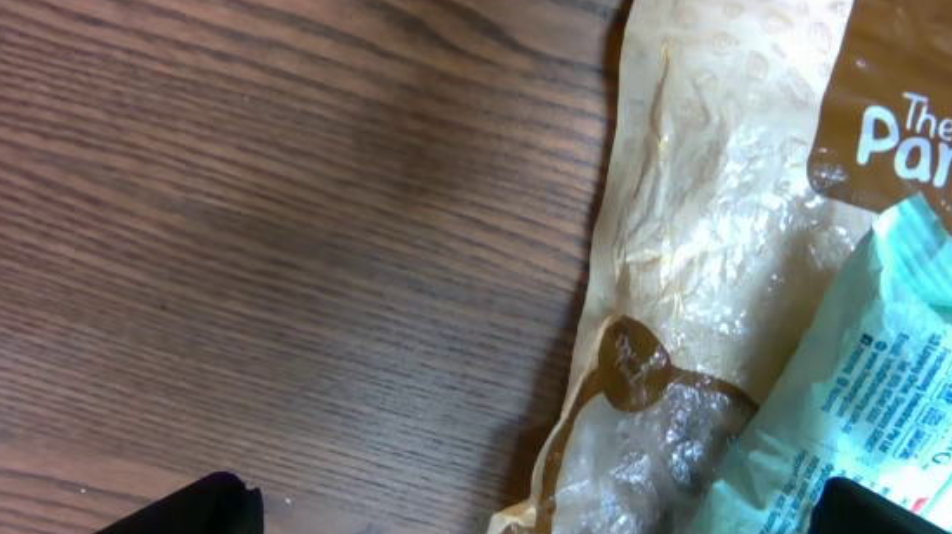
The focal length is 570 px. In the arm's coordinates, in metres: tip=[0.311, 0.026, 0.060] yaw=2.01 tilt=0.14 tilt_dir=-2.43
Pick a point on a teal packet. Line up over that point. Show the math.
Teal packet: at (928, 373)
Going straight down, the gripper lands at: (527, 347)
Error right in the picture ≈ 0.068 m
Error up in the picture ≈ 0.022 m (measured parallel to the ground, though from here the point appears below the landing spot)
Picture right, in the arm's axes = (cos(yaw), sin(yaw)) = (cos(2.01), sin(2.01)) = (-0.425, 0.905)
Picture up, in the arm's axes = (-sin(yaw), cos(yaw)) = (-0.905, -0.425)
Move = error right × picture right + error up × picture up = 0.068 × (-0.425, 0.905) + 0.022 × (-0.905, -0.425) = (-0.049, 0.052) m
Target = tip + move = (0.311, 0.026) + (-0.049, 0.052) = (0.262, 0.078) m
Distance to move = √((-0.049)² + 0.052²) = 0.071 m
Lined up already (within 0.02 m)? 0.071 ≥ 0.02, so no
